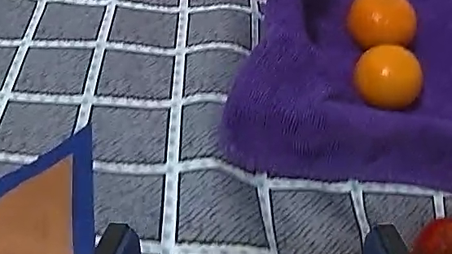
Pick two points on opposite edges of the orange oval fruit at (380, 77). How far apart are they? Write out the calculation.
Physical span ≈ 3.5 cm
Opposite edges: (353, 77), (422, 77)
Apparent span = 422 − 353 = 69 px
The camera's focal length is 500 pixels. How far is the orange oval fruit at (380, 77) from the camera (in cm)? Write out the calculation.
Distance = focal length × physical span / apparent span = 500 × 3.5 / 69 = 25.4 cm
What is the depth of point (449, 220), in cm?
19.4
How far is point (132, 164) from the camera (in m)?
0.205
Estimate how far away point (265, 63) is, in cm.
20.2
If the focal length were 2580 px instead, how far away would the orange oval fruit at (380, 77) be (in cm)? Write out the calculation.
Distance = focal length × physical span / apparent span = 2580 × 3.5 / 69 = 130.9 cm
